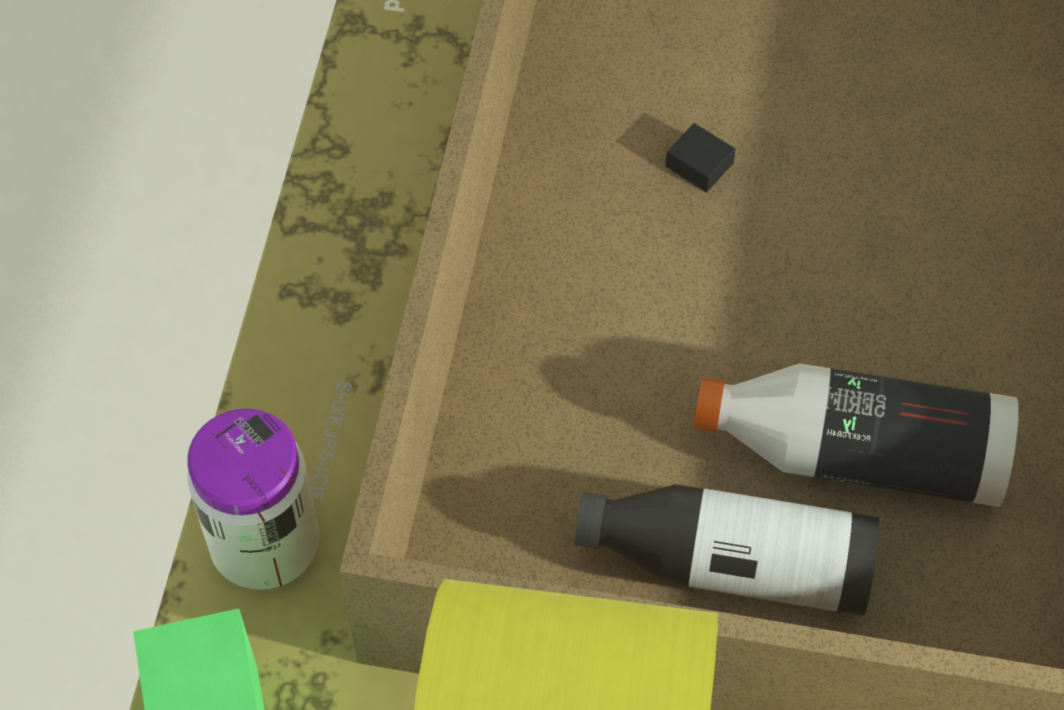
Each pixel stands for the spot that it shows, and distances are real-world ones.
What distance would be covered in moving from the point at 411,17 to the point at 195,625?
1.563ft

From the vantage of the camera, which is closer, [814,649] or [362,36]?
[814,649]

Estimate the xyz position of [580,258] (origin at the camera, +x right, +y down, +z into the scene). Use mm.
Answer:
(29, -58, 1283)

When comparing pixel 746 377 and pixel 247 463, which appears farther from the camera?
pixel 746 377

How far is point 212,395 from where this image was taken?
200.2cm

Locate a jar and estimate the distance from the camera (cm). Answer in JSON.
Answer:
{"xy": [253, 498], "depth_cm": 108.6}

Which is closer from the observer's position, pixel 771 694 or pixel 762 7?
pixel 771 694

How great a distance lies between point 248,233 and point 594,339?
90.6cm

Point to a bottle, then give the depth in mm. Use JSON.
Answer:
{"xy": [739, 544], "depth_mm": 1129}

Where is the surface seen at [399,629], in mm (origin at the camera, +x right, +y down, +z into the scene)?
(-69, 143, 1102)

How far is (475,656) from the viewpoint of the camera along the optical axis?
0.705 metres

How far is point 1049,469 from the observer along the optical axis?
1.209 m

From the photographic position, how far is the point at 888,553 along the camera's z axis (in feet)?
3.882

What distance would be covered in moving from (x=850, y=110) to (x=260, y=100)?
97.3 centimetres

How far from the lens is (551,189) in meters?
1.309

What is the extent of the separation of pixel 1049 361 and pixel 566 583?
1.046ft

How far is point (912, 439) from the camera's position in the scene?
1.155 meters

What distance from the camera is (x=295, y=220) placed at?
1.301 metres

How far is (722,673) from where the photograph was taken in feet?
3.521
